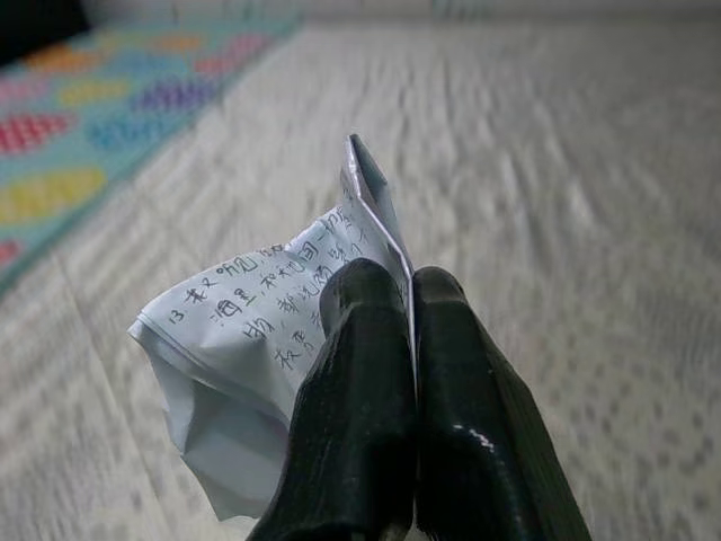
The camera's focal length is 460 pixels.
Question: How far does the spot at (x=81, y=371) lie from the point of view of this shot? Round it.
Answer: Close to 32 cm.

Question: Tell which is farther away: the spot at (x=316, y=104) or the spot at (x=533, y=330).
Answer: My answer is the spot at (x=316, y=104).

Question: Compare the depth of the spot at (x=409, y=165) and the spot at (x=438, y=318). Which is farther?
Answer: The spot at (x=409, y=165) is more distant.

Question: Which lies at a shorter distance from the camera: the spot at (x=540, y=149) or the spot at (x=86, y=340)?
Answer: It looks like the spot at (x=86, y=340) is nearer.

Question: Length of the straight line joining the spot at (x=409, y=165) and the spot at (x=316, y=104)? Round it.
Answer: It's about 27 cm.

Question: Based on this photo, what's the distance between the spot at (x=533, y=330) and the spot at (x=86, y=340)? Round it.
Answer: Just about 33 cm.

